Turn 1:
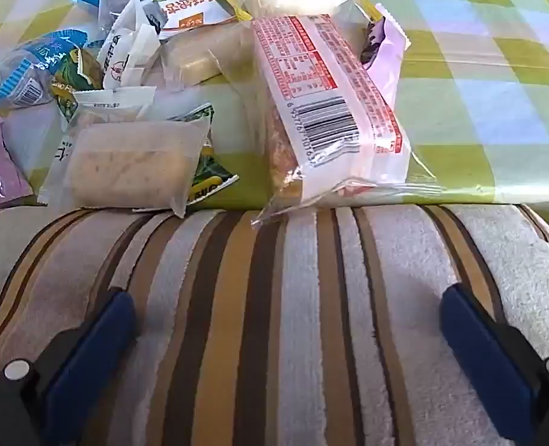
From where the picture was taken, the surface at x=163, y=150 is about 15.8 centimeters away.
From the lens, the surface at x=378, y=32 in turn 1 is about 20.3 centimeters away.
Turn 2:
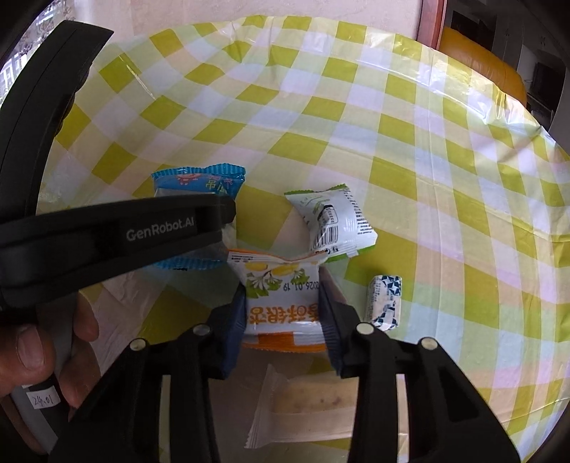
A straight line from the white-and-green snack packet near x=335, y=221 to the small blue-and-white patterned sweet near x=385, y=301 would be 6.1 centimeters long.
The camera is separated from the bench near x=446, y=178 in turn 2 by 21.9 centimeters.
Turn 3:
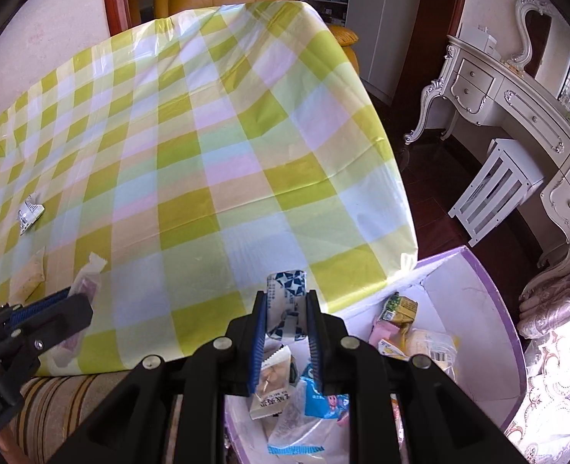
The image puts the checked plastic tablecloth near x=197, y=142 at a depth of 26.3 centimeters.
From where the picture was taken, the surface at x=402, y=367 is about 6.7 centimeters away.
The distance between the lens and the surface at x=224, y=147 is 25.6 centimeters.
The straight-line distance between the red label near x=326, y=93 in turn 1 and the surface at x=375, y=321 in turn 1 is 9.7 centimeters.
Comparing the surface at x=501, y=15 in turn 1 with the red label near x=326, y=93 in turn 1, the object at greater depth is the surface at x=501, y=15 in turn 1.
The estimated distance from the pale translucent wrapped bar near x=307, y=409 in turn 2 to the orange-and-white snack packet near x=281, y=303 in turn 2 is 6.0 centimeters.
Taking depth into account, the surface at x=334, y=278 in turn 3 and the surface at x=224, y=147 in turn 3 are 19.0 centimeters apart.
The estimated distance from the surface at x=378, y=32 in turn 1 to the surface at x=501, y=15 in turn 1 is 16.0 centimeters.
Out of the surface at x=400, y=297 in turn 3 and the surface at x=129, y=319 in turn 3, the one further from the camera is the surface at x=400, y=297 in turn 3.
